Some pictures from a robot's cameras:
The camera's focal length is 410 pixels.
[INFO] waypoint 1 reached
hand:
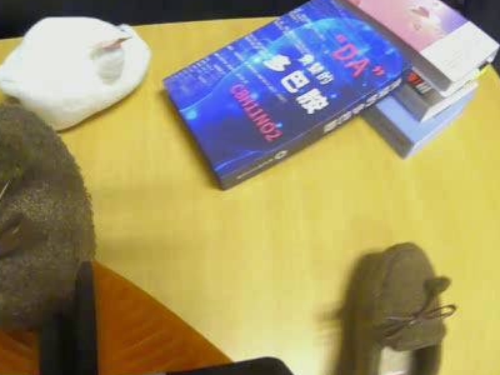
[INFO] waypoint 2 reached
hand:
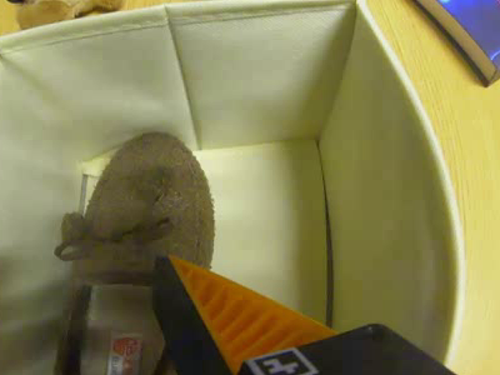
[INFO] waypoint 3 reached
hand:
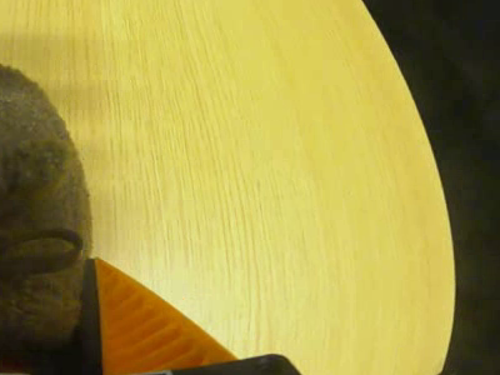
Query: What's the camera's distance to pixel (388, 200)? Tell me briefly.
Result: It's 30.4 centimeters away.
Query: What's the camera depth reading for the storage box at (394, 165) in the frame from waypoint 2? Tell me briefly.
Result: Close to 17.7 centimeters.
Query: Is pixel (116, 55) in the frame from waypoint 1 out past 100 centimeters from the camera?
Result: no
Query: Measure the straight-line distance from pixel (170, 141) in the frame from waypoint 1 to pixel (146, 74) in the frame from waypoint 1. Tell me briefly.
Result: Estimated: 14.2 centimeters.
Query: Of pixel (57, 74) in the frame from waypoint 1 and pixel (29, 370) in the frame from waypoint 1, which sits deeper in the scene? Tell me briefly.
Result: Pixel (57, 74) in the frame from waypoint 1 is more distant.
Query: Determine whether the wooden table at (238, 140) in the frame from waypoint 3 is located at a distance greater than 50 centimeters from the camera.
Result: no
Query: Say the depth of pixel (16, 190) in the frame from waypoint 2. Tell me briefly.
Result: Close to 18.4 centimeters.
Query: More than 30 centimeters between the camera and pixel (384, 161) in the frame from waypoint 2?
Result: no
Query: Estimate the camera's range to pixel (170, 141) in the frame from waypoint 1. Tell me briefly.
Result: It's 48.7 centimeters away.
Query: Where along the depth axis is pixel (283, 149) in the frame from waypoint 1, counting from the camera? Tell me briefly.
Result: Looks like 44.1 centimeters.
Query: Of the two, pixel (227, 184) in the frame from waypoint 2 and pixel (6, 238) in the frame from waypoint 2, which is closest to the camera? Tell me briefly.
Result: Pixel (6, 238) in the frame from waypoint 2 is nearer the lens.
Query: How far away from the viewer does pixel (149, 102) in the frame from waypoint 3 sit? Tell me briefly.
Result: Maybe 22.7 centimeters.
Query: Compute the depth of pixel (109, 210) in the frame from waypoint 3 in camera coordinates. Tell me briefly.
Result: Somewhere near 19.7 centimeters.
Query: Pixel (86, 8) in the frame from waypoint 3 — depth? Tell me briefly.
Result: Roughly 22.5 centimeters.
